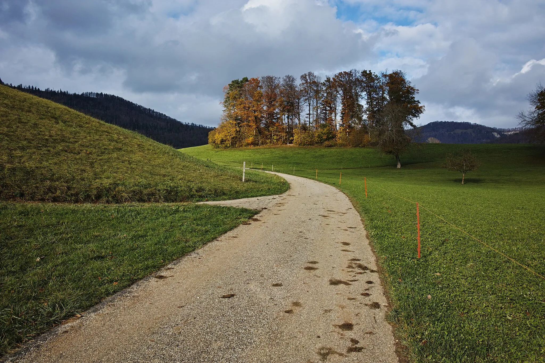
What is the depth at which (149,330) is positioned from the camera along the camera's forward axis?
11.6ft

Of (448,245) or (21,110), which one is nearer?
(448,245)

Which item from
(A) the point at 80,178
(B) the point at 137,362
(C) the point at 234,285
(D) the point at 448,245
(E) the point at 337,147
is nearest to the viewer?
(B) the point at 137,362

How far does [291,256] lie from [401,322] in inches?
116

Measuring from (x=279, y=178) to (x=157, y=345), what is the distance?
2132 centimetres

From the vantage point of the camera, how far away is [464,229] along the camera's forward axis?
369 inches

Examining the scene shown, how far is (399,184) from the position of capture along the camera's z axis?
26.1m

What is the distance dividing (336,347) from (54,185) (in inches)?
473

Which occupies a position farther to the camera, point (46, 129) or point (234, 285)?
point (46, 129)

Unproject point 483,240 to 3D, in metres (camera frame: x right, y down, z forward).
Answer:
(6.11, 1.72, 8.06)

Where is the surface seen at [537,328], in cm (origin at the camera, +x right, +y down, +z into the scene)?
(350, 194, 366)

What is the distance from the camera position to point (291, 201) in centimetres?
1447

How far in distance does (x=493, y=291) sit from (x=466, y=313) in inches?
48.6

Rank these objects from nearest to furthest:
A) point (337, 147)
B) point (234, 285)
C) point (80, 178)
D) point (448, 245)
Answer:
point (234, 285) → point (448, 245) → point (80, 178) → point (337, 147)

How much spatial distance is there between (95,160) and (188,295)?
43.7 ft

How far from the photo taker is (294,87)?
66.9m

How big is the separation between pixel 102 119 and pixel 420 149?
57708 millimetres

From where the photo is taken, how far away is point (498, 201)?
52.8 ft

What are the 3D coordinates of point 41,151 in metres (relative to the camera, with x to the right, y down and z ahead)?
(-11.05, -1.43, 13.30)

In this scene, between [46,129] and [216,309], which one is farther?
[46,129]

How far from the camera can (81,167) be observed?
13.2 meters

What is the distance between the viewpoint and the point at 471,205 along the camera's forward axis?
47.4 ft

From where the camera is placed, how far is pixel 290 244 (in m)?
7.35
